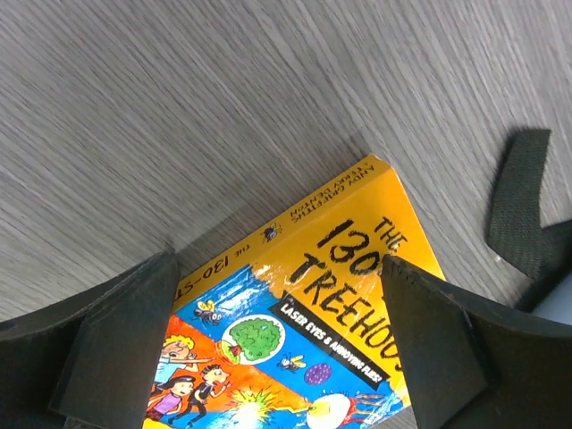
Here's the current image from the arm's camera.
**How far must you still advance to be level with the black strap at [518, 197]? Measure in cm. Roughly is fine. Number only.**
3

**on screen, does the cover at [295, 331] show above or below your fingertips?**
below

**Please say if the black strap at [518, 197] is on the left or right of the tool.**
right

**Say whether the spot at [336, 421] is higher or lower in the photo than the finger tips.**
lower

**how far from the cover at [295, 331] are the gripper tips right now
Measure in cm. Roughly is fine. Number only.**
3

